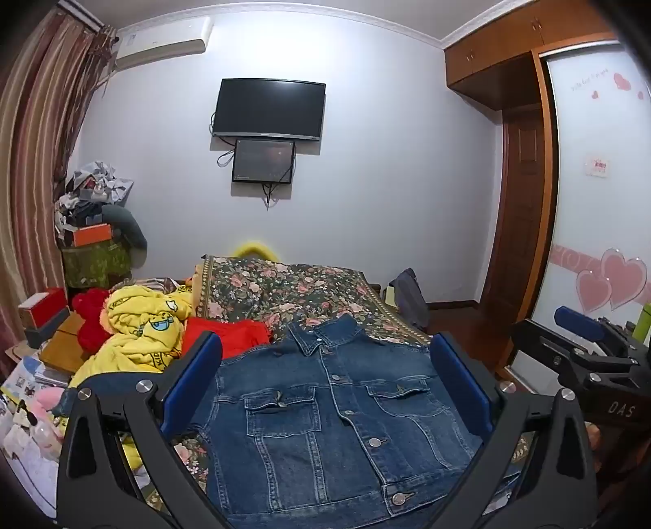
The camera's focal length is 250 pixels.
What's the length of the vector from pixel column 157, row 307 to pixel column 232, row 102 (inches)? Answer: 55.6 inches
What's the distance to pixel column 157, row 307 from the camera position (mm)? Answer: 584 millimetres
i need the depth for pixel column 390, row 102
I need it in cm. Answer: 158.0 centimetres
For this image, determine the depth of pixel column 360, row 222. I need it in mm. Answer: 1801 millimetres
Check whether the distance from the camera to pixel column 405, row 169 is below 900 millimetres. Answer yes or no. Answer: no
